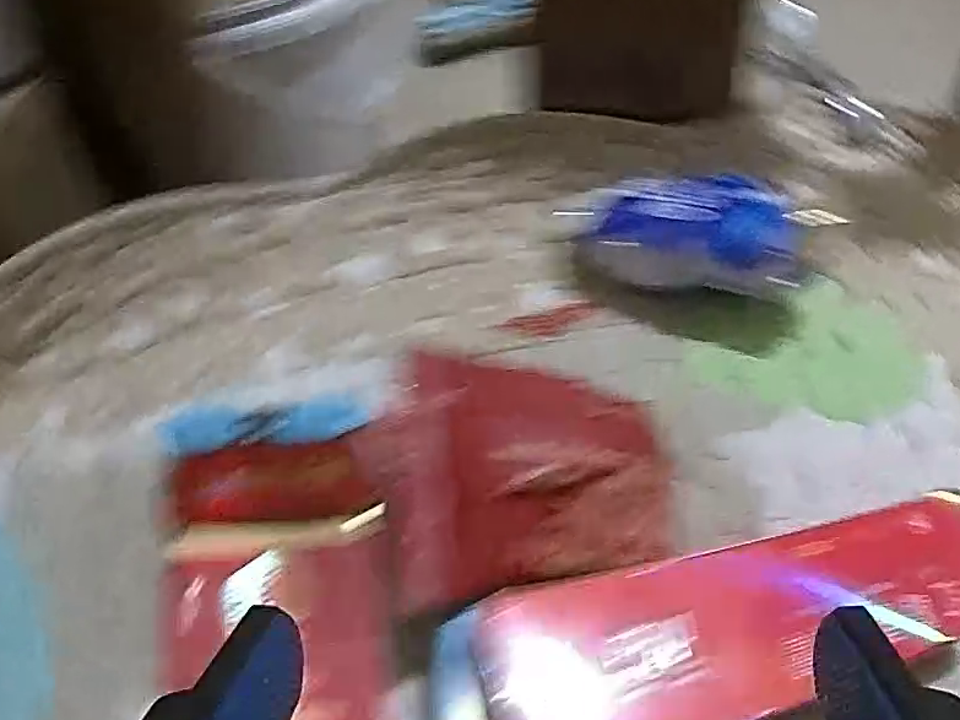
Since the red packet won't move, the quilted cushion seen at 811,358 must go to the left in the image to meet it.
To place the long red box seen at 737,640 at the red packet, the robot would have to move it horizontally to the left in the image.
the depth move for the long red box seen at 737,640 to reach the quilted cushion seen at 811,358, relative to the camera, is farther
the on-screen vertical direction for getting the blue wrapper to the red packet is down
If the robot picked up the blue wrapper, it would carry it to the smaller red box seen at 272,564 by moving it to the left in the frame.
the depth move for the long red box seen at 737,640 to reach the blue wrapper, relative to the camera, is farther
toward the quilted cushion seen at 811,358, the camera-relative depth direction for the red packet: farther
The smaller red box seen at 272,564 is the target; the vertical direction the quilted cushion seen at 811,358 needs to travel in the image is down.
